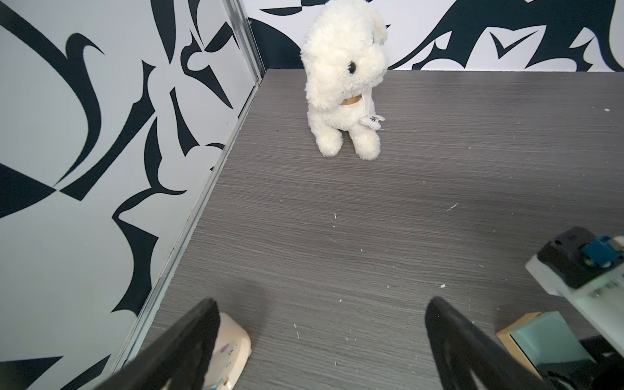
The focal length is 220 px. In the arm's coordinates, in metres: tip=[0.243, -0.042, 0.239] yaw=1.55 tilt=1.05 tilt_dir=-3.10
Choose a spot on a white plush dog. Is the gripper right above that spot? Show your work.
White plush dog: at (343, 56)
Where the gripper would land: (336, 329)
Error right in the image ≈ 0.028 m
Error up in the image ≈ 0.259 m
Image right, in the arm's axes = (cos(yaw), sin(yaw)) = (cos(1.55), sin(1.55)) = (0.021, 1.000)
Image up, in the arm's axes = (-sin(yaw), cos(yaw)) = (-1.000, 0.021)
Move = error right × image right + error up × image up = 0.028 × (0.021, 1.000) + 0.259 × (-1.000, 0.021) = (-0.258, 0.033) m
New position = tip + move = (0.243, -0.042) + (-0.258, 0.033) = (-0.015, -0.009) m
Length of the move = √((-0.258)² + 0.033²) = 0.260 m
Lined up (within 0.02 m)? 0.260 ≥ 0.02, so no
